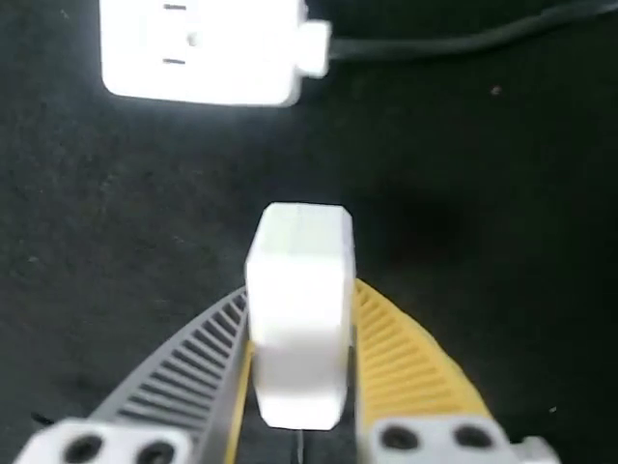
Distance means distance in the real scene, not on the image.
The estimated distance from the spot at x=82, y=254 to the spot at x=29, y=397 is 6.4 centimetres.
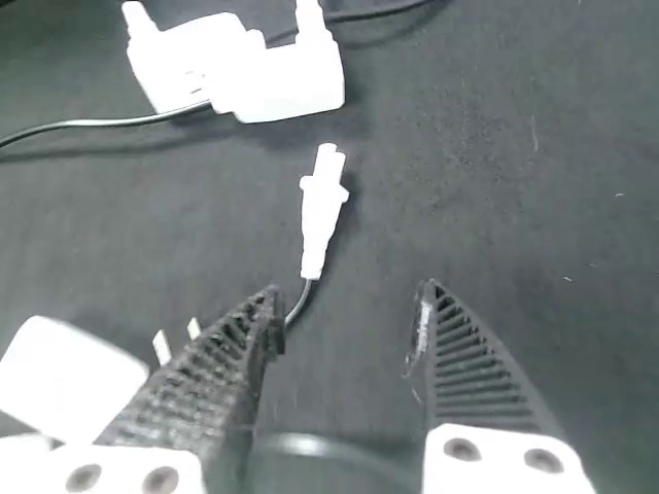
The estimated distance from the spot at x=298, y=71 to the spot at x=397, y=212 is 7.3 centimetres.
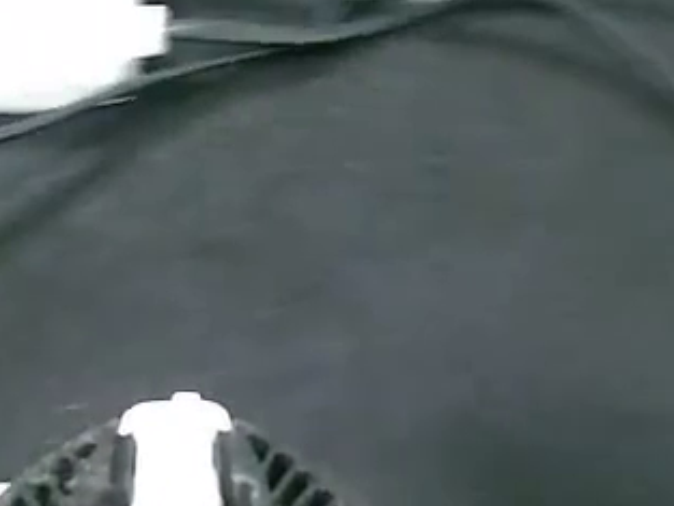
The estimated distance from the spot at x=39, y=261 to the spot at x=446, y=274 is 9.5 centimetres.
